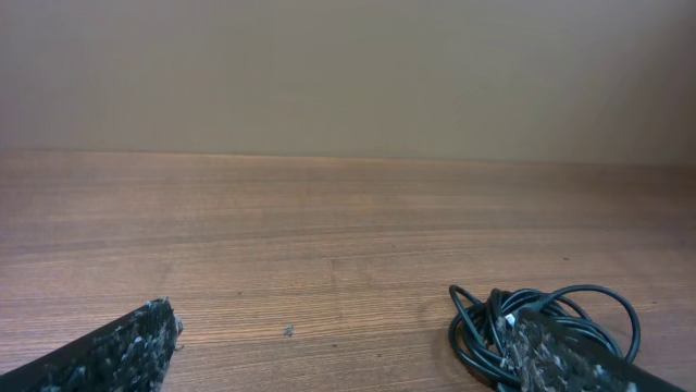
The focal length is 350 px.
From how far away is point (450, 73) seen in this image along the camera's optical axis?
602 mm

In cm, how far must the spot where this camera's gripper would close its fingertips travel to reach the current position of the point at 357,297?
25.6

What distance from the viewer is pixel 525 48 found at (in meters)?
0.60

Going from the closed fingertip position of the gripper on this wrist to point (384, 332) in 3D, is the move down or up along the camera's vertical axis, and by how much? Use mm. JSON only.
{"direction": "down", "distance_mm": 85}

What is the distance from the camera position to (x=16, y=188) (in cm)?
43.8

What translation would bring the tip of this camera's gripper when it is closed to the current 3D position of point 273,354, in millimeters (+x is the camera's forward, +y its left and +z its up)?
(183, 59, -91)

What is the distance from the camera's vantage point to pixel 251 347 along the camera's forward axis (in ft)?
0.92

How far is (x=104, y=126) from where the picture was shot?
0.55m

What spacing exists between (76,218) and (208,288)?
0.20 m

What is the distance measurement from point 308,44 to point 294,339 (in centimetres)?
43.2

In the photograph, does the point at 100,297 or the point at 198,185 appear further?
the point at 198,185

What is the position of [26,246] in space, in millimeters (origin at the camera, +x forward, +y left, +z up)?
(352, 325, -50)

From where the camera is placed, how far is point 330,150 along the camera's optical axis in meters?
0.64

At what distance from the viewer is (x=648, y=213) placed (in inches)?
22.60

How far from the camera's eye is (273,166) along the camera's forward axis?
575 millimetres

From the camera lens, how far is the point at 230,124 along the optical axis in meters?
0.58

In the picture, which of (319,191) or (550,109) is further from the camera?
(550,109)

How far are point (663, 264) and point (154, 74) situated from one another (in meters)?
0.75

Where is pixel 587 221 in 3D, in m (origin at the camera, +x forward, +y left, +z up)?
(0.529, -0.361, -0.037)

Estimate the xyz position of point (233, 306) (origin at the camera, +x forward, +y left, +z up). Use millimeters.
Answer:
(315, 104, -98)

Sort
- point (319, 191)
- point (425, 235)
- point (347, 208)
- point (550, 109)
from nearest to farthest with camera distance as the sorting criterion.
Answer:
point (425, 235) → point (347, 208) → point (319, 191) → point (550, 109)

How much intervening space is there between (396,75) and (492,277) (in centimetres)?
36.1

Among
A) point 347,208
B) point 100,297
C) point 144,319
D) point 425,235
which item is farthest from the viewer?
point 347,208

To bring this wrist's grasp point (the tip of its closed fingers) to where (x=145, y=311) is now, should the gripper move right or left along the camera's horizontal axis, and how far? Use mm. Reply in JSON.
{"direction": "left", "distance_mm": 47}

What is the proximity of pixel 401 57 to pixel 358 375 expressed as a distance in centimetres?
48.2

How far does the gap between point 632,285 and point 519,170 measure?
31.4 cm

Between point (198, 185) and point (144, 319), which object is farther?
point (198, 185)
